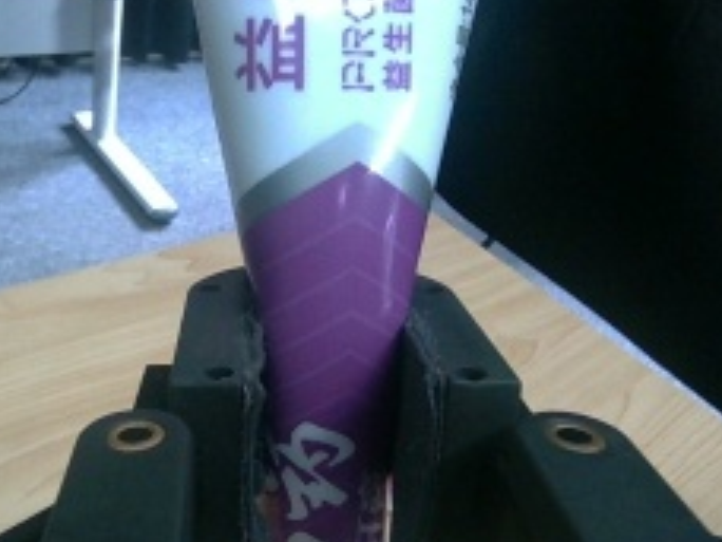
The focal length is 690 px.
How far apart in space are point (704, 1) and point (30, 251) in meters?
1.237

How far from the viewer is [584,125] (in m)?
1.290

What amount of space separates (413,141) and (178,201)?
1602mm

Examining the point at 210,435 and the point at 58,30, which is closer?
the point at 210,435

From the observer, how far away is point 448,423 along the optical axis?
0.258ft

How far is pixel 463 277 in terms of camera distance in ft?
1.730

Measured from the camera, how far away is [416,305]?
96mm

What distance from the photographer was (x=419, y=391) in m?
0.083

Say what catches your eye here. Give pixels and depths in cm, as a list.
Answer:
- tube (337, 242): 8.2 cm

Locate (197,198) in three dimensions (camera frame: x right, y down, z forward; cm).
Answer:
(-39.8, -17.7, 164.5)

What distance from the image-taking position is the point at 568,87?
1.299 metres

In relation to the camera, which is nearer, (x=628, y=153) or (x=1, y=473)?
(x=1, y=473)

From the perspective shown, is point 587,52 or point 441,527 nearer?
point 441,527

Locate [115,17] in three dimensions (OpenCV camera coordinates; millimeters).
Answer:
(-547, -567, 1495)

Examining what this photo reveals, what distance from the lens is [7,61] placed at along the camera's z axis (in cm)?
196.6

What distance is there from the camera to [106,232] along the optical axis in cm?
143.9

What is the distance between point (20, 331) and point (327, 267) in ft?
1.093
